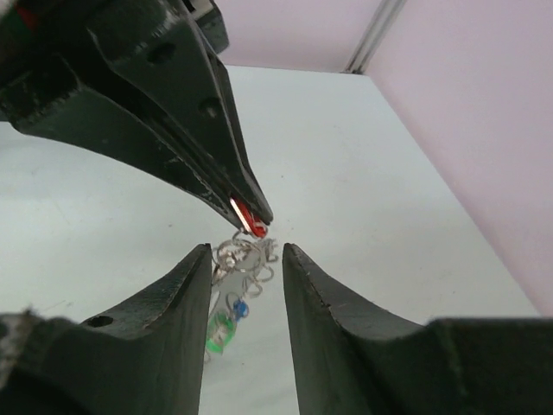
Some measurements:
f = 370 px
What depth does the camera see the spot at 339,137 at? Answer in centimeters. 67.6cm
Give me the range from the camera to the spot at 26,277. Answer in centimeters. 35.6cm
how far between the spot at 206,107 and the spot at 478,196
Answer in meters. 0.656m
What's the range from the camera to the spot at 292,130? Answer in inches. 25.2in
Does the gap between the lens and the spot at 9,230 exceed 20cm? Yes
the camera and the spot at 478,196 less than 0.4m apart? No
